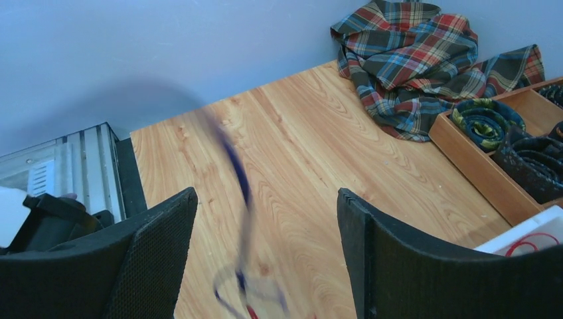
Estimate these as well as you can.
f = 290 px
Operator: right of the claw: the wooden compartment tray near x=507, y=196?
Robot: Yep
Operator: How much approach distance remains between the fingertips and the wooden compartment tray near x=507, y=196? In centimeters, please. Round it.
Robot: 12
